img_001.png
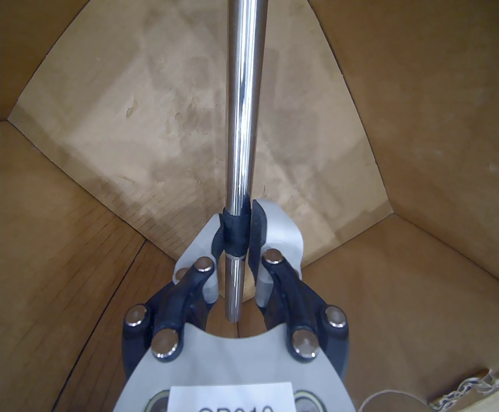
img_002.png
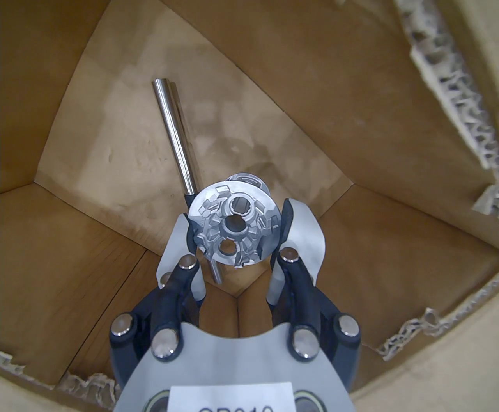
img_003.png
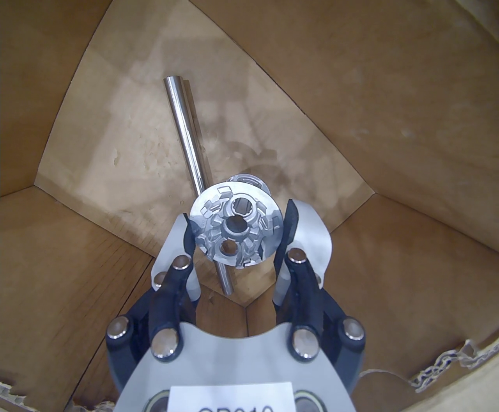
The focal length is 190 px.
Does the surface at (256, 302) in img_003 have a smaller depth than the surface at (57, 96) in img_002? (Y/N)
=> N.
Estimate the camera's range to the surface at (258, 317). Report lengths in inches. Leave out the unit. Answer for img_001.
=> 8.0
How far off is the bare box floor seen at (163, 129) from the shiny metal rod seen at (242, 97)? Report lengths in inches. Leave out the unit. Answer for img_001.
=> 3.4
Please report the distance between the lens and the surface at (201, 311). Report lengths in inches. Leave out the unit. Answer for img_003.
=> 8.0
